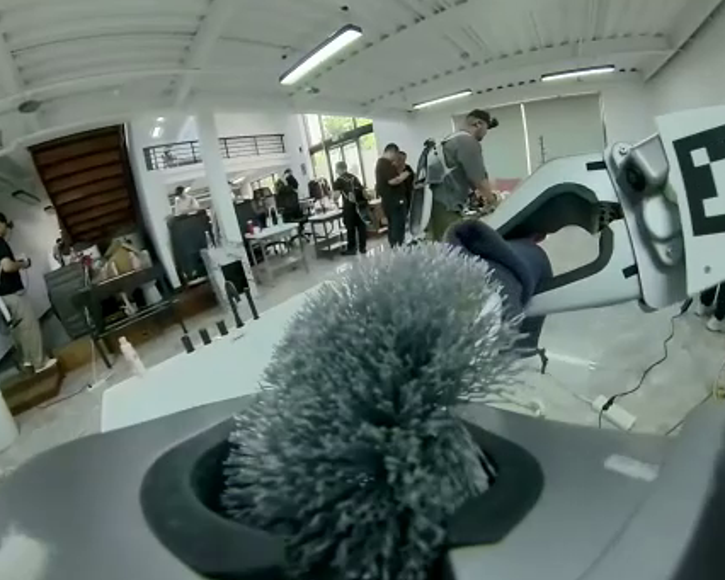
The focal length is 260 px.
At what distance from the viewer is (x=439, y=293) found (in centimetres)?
7.5

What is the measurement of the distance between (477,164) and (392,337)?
1.965 meters

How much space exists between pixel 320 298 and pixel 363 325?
0.054 feet

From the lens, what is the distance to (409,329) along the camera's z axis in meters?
0.074

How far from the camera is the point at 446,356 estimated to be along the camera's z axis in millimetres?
69

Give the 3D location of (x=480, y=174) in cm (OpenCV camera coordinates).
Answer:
(85.3, -80.7, 163.8)

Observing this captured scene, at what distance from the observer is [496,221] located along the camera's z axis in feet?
0.522

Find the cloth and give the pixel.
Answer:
(502, 254)

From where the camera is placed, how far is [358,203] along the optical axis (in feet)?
12.311

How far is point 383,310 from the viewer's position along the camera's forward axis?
76mm

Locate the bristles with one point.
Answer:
(373, 426)

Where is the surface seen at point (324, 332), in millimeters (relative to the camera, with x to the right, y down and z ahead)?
(-12, 13, 78)

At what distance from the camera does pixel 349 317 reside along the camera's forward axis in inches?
2.98

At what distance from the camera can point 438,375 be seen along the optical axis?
0.222ft
